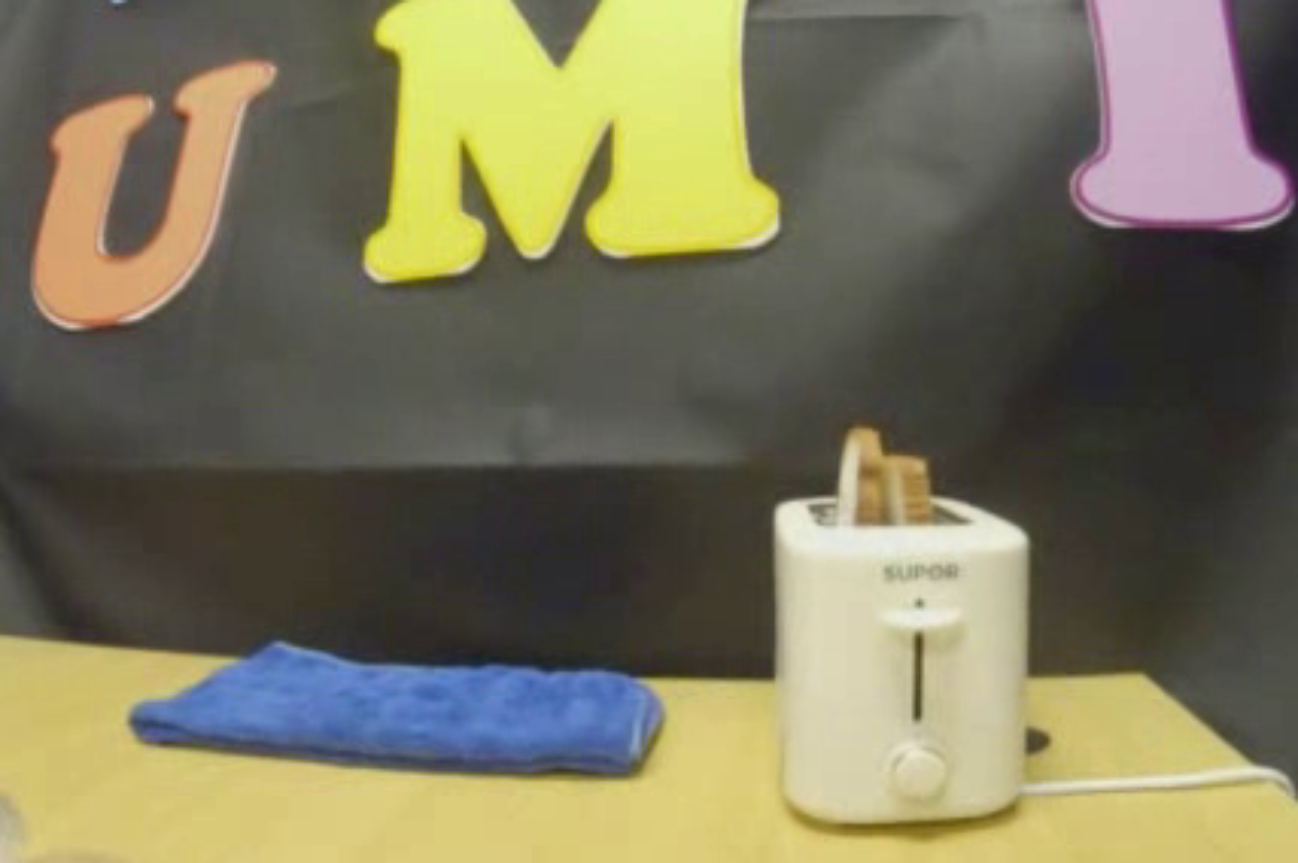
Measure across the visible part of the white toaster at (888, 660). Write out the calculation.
Actual span ≈ 12.3 cm
Edges: (776, 660), (1025, 660)
Apparent span = 1025 - 776 = 249 px
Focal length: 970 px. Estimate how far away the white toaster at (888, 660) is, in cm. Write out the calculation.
Depth = focal length * actual span / apparent span = 970 * 12.3 / 249 = 47.9 cm
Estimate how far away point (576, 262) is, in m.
0.686
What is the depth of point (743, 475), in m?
0.686
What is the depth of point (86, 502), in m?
0.758
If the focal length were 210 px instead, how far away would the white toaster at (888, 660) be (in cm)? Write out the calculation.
Depth = focal length * actual span / apparent span = 210 * 12.3 / 249 = 10.4 cm
